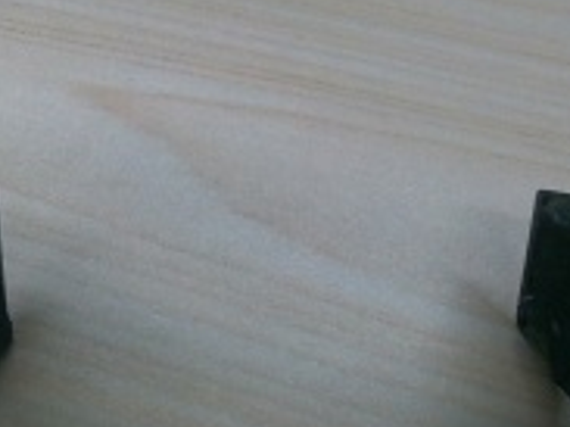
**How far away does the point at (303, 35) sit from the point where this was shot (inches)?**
5.3 in

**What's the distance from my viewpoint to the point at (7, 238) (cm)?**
10.8 cm

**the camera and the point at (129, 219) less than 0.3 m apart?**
Yes

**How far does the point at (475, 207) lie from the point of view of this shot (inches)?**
4.7 in

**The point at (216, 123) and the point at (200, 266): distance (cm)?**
2.8 cm

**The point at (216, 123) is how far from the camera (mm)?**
122 mm

